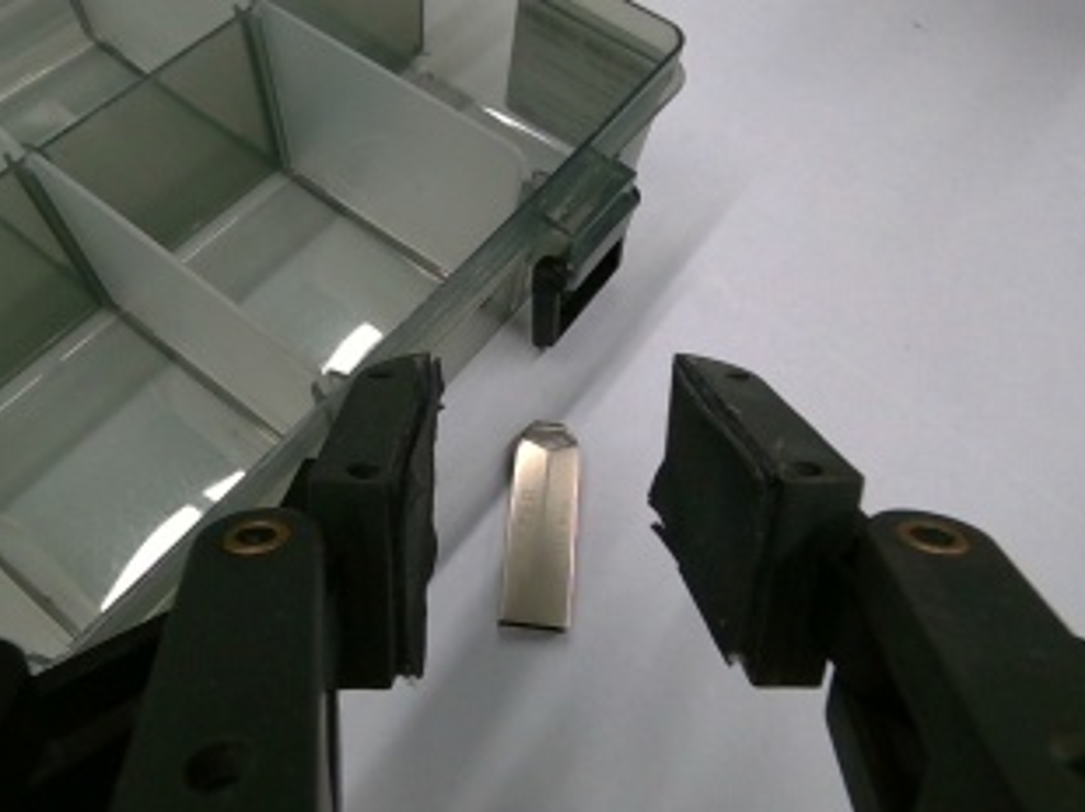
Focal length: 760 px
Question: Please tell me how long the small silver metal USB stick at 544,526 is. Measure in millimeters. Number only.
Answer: 39

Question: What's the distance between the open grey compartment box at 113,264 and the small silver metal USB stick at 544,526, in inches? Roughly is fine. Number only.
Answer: 3

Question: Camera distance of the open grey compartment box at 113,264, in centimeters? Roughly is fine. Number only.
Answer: 13

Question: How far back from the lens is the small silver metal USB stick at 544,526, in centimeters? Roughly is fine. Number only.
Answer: 14

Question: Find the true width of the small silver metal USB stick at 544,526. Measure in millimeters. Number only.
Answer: 13

